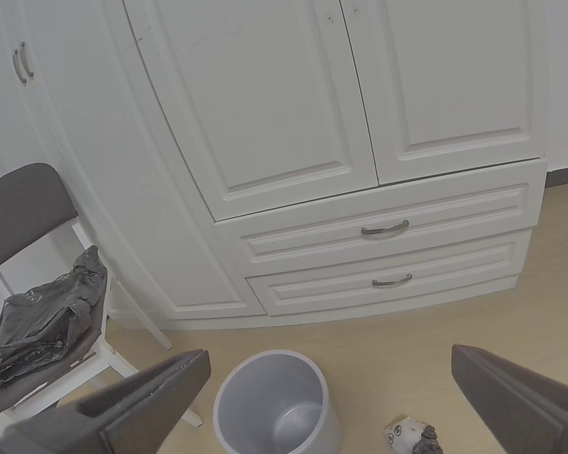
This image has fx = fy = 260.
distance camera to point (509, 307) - 58.9 cm
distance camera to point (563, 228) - 69.5 cm
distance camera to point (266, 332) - 88.0 cm
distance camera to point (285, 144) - 51.7 cm
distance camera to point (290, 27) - 39.1 cm
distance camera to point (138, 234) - 73.4 cm
